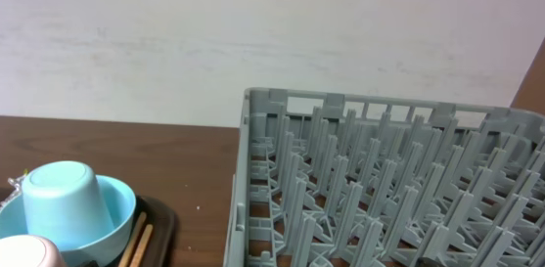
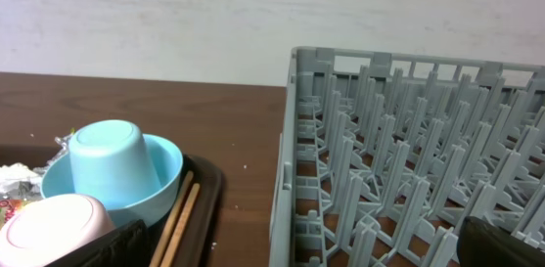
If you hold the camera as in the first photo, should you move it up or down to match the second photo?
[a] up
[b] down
b
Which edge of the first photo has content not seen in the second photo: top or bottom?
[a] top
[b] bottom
a
